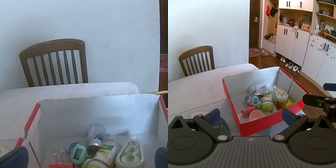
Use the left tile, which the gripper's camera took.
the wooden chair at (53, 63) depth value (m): 1.36
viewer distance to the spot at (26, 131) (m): 0.35
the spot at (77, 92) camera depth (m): 0.66
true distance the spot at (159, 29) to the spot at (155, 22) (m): 0.05
